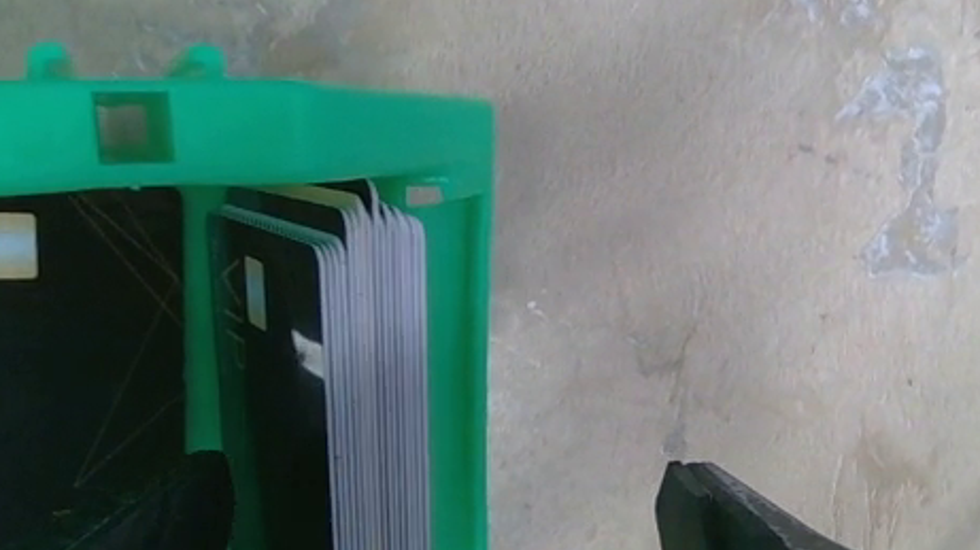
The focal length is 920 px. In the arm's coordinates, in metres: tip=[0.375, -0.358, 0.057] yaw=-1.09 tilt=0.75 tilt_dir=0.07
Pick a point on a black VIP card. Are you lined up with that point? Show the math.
Black VIP card: at (5, 319)
Going straight down, the gripper lands at: (443, 476)
Gap right in the picture ≈ -0.066 m
Gap up in the picture ≈ 0.024 m
Picture right, in the arm's axes = (cos(yaw), sin(yaw)) = (cos(-1.09), sin(-1.09)) = (0.462, -0.887)
Picture up, in the arm's axes = (-sin(yaw), cos(yaw)) = (0.887, 0.462)
Move = gap right * picture right + gap up * picture up = -0.066 * (0.462, -0.887) + 0.024 * (0.887, 0.462) = (-0.009, 0.070) m
Target = tip + move = (0.375, -0.358) + (-0.009, 0.070) = (0.366, -0.288) m
Distance to move = sqrt((-0.009)^2 + 0.070^2) = 0.071 m
Lined up (within 0.02 m)? 0.071 >= 0.02, so no
